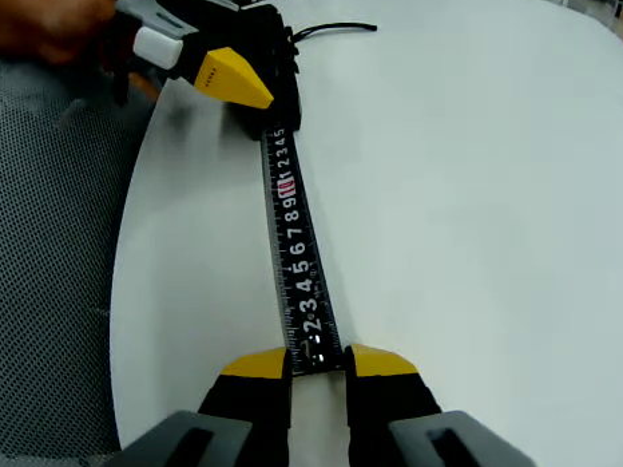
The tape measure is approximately 2.3 centimetres in width.
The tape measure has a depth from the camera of 11.4 centimetres.
